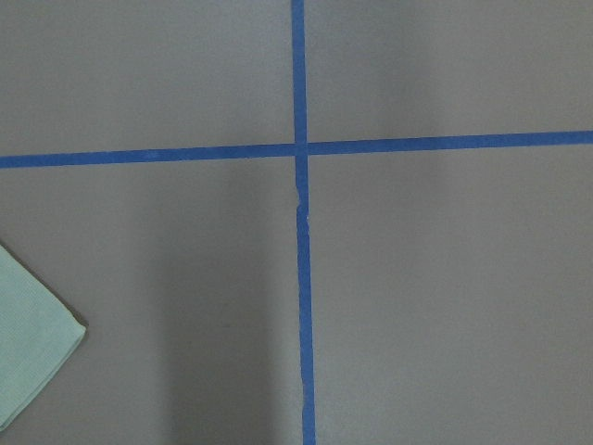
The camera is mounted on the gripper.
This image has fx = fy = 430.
What is the distance between the camera and the surface at <467, 200>, in centimeters?
Answer: 32.9 cm
Quick sanity check: the surface at <304, 171> more than 50 cm out from the camera?
Answer: No
The surface at <467, 200> and the surface at <196, 259>: distance, in centimeters?
Answer: 21.6 cm
Along the viewing direction, how far away is the surface at <417, 175>, in centimeters?
Answer: 33.1 cm
From where this photo was taken, how far away is the surface at <196, 259>, in centimeters?
Answer: 34.1 cm
Camera-to-surface at <6, 217> range, in centimeters?
Answer: 35.1 cm
What's the z-distance of the surface at <123, 244> from the camera, in centimeters?
Answer: 34.5 cm
